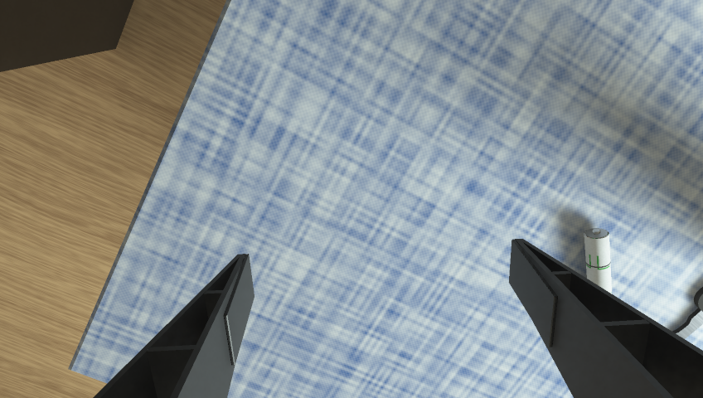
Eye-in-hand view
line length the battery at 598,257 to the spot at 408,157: 10cm
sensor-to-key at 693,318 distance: 26cm
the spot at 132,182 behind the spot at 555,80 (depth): 71cm
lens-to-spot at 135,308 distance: 25cm
